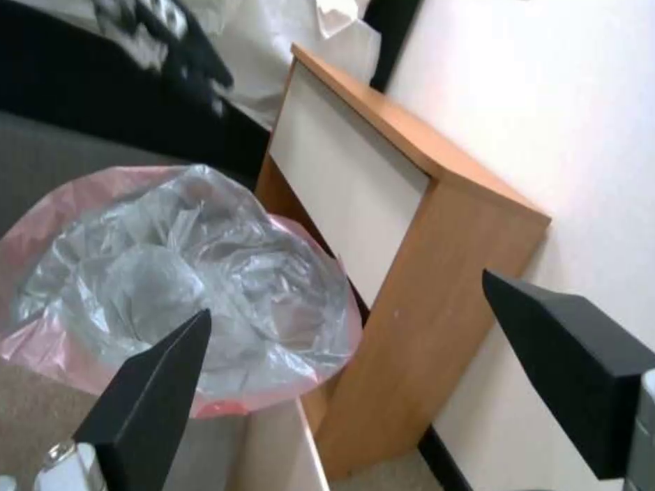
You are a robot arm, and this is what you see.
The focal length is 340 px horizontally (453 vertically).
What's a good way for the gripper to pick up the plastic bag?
Pinch its gathered rim and lift gently to avoid tearing.
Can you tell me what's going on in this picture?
A tilted view from between two black gripper fingers shows a bin lined with a translucent, pinkish plastic bag, next to a wooden cabinet with a pale front against a white wall.
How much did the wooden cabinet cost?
I can't tell from the photo.
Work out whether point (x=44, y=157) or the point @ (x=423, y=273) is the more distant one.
Point (x=44, y=157) sits farther back.
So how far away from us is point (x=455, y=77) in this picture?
The depth is 74.5 cm.
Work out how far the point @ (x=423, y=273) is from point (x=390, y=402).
That's roughly 21.6 cm.
